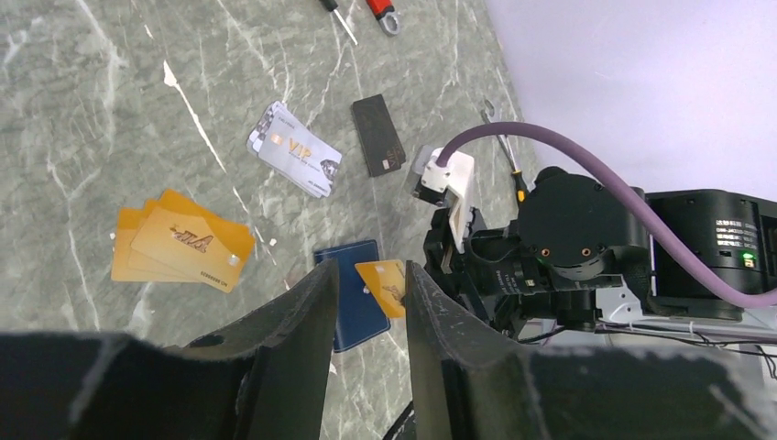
[request] Tell me whether the thin orange-gold card @ (195, 242) has to head closer to the camera or farther from the camera to reach the black card @ (381, 146).
[reply] farther
[request] Which lateral direction should the end effector move to line up with the gold card @ (130, 215)?
[reply] left
[request] Horizontally in the photo, is the path from the black card @ (381, 146) to the thin orange-gold card @ (195, 242) to the right or to the left?
[reply] left
[request] With respect to the picture, does the black card @ (381, 146) head down or up to reach the thin orange-gold card @ (195, 242)?
[reply] down
[request] Against the gold card @ (130, 215), is the black card @ (381, 146) farther from or nearer to the camera? Reply farther or closer.
[reply] farther
